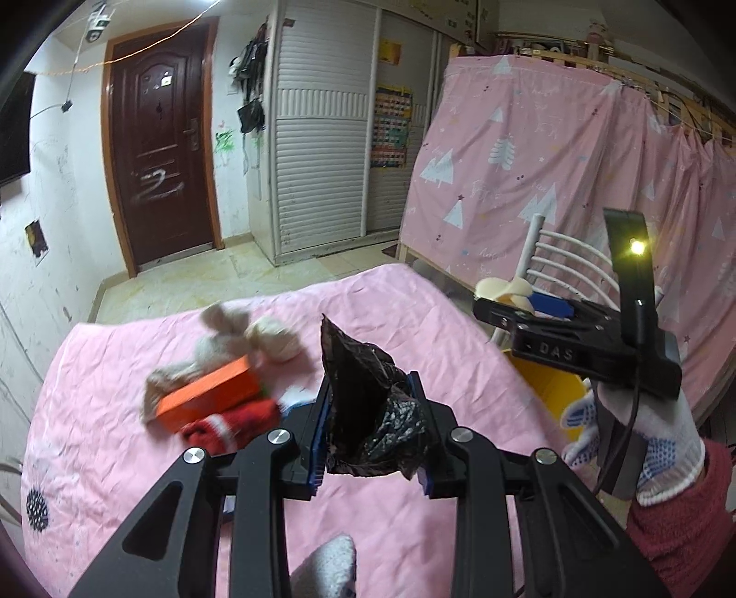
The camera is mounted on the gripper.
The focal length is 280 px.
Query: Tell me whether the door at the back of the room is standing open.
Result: No, the door is closed.
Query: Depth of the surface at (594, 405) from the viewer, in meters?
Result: 0.153 m
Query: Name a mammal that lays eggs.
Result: The platypus is a mammal that lays eggs.
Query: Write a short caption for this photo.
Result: Gripper holding a crumpled black bag
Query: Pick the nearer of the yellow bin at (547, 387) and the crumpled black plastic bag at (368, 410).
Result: the crumpled black plastic bag
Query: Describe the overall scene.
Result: This is a wide-angle view of a lived-in room with pale, marked walls, a dark door and a tall white cabinet. In front is a surface covered in pink fabric with a small pile of items on it, and a pink patterned curtain hangs on the right. Black gripper jaws reach in from the bottom, and a gloved hand holds another black device at the right.
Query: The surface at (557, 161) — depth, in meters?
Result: 0.914 m
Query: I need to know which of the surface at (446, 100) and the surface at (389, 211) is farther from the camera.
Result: the surface at (389, 211)
